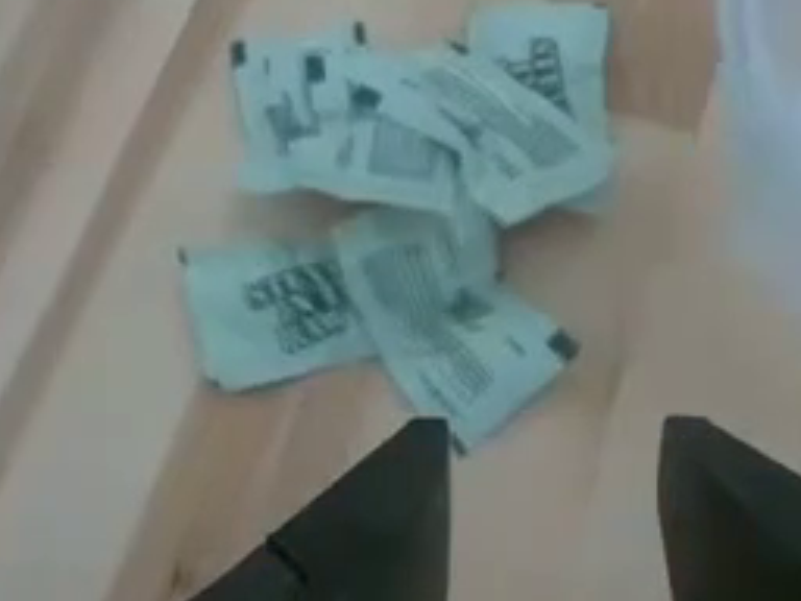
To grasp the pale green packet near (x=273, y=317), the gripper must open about 3.6 cm.
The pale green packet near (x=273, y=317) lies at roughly 23.0 cm from the camera.
